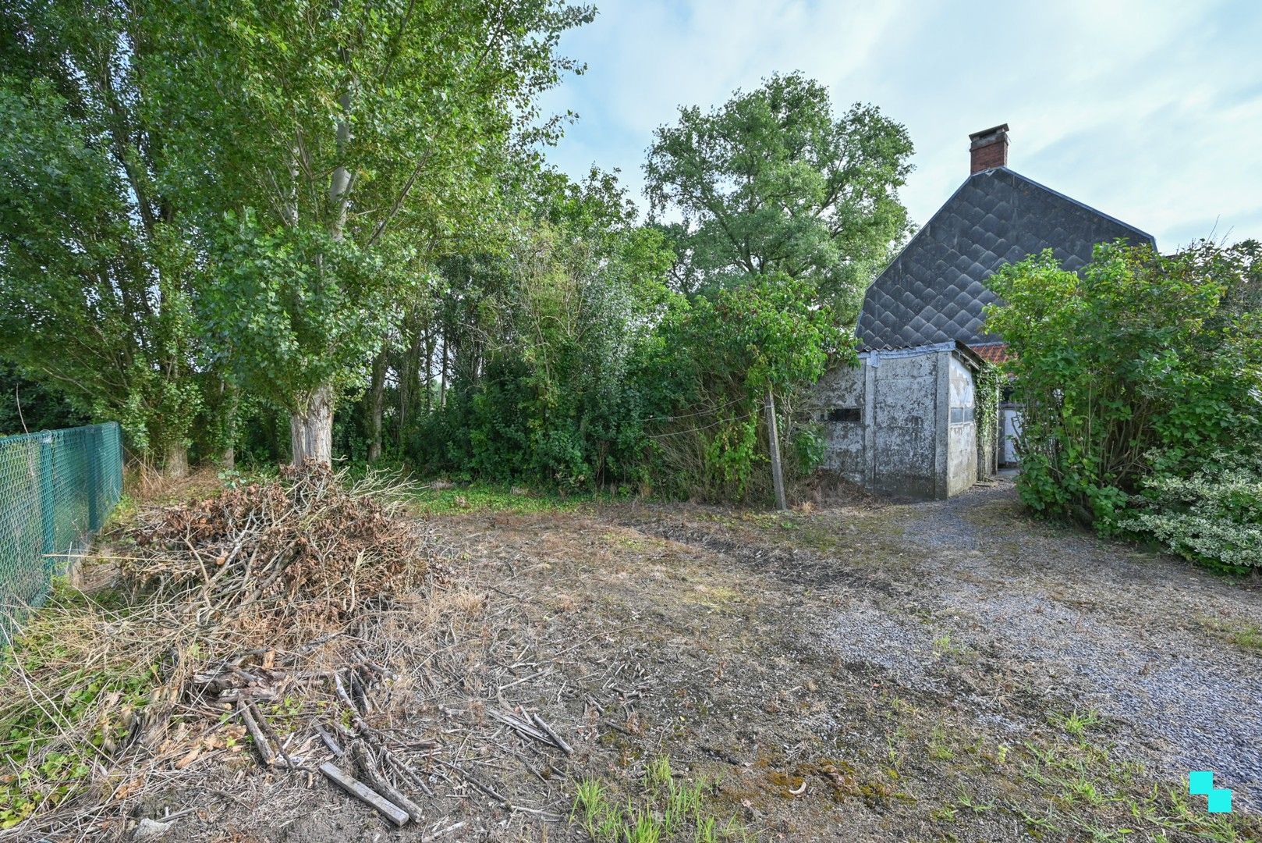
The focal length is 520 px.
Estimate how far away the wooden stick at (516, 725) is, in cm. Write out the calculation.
Endpoints: (488, 710), (553, 743)
True size ≈ 34.3 cm
Apparent size = √((553 - 488)² + (743 - 710)²) = 73 px
Depth = focal length × true size / apparent size = 520 × 34.3 / 73 = 244.3 cm
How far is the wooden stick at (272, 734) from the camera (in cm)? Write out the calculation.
Endpoints: (247, 702), (293, 767)
True size ≈ 35.3 cm
Apparent size = √((293 - 247)² + (767 - 702)²) = 80 px
Depth = focal length × true size / apparent size = 520 × 35.3 / 80 = 229.4 cm
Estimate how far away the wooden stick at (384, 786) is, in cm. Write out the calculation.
Endpoints: (352, 743), (416, 822)
True size ≈ 40.3 cm
Apparent size = √((416 - 352)² + (822 - 743)²) = 102 px
Depth = focal length × true size / apparent size = 520 × 40.3 / 102 = 205.5 cm
